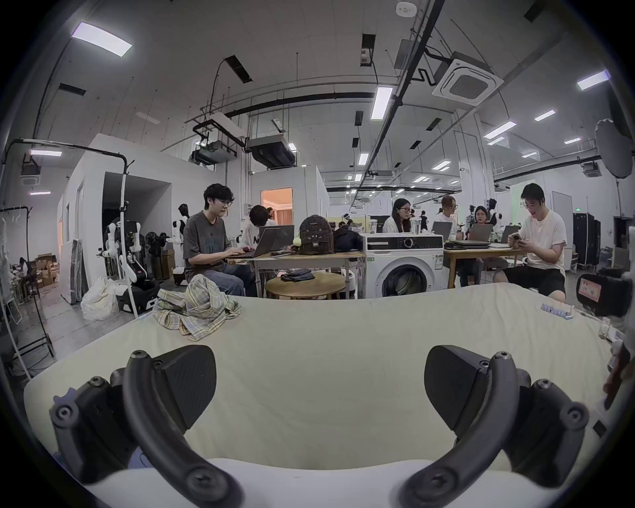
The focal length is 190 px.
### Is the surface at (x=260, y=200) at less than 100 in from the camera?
no

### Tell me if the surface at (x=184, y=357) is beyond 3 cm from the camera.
yes

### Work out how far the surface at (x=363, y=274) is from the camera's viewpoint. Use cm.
126.4 cm

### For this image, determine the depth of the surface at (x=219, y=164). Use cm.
518.1 cm

